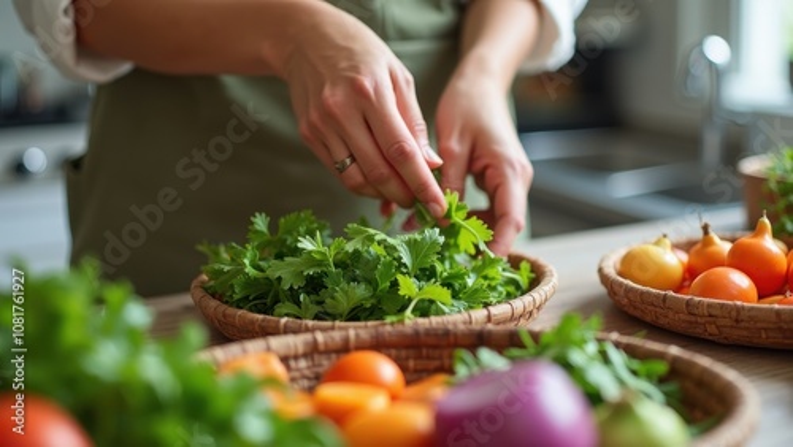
1. How long is the stacked basket at (470, 317) physically? In feet, please. Tell me briefly.
Roughly 0.9 ft at its longest.
2. Let me check the distance from the orange tomato at (368, 371) to the stacked basket at (470, 317). In feet, please. Tell me briefly.
Roughly 0.6 ft.
